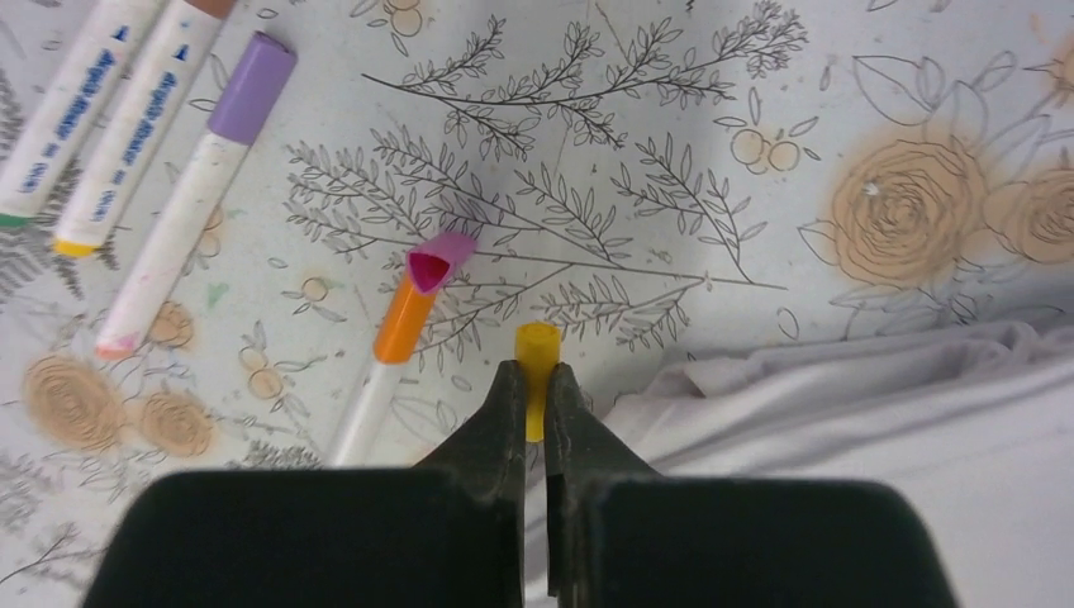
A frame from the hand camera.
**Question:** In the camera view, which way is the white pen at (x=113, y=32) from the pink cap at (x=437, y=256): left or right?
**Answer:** Left.

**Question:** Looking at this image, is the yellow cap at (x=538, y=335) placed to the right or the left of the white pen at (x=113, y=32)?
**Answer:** Right.

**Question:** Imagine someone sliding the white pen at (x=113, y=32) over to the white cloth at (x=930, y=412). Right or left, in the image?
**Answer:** Right.

